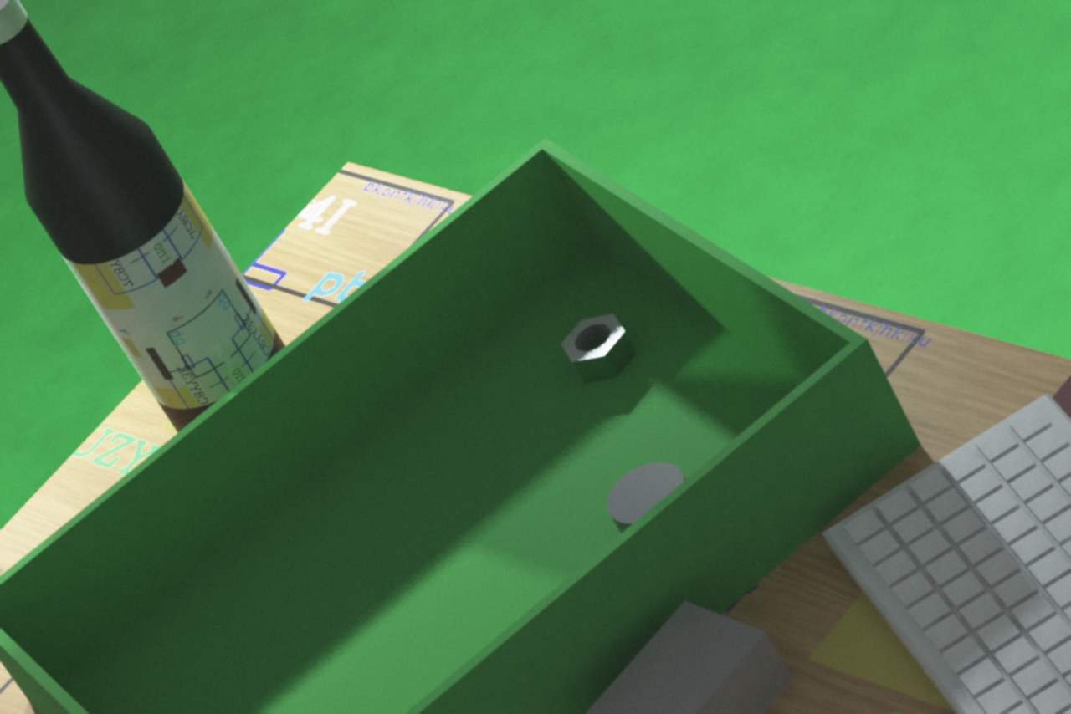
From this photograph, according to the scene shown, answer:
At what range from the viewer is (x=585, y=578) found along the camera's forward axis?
6.869 ft

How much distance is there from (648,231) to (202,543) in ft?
0.95

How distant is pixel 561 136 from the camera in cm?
369.7

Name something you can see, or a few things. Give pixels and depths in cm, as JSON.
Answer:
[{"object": "bottle", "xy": [131, 232], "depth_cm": 230.4}]

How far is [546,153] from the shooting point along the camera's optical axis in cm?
235.7

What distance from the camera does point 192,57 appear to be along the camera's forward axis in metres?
4.03

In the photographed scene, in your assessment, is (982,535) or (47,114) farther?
(47,114)

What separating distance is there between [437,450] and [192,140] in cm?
163.7

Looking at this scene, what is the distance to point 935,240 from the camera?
3393 mm

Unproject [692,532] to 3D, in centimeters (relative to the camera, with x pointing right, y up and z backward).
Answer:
(7.6, -8.5, -211.9)

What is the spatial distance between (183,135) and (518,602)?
5.850ft

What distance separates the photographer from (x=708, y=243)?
223.8 centimetres

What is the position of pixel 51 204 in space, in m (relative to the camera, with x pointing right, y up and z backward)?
(-0.252, 0.080, -2.296)

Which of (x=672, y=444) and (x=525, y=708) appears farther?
(x=672, y=444)

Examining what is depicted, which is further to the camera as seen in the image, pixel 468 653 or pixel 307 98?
pixel 307 98

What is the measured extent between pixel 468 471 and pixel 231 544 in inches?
5.44

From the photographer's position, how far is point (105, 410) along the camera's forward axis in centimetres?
368.4

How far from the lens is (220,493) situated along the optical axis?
2.33 meters
